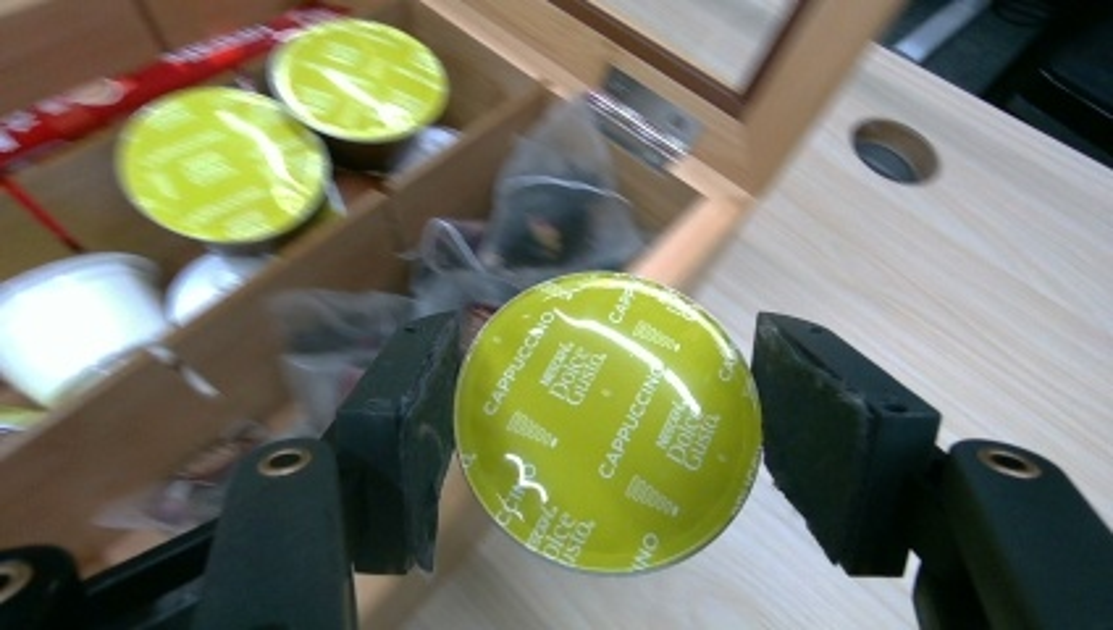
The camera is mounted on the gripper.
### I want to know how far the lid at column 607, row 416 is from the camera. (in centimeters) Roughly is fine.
8 centimeters.

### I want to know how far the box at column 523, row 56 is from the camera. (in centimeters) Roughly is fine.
20 centimeters.

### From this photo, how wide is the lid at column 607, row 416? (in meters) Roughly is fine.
0.05 meters.

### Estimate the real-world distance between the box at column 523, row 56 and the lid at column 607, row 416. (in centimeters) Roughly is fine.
16 centimeters.

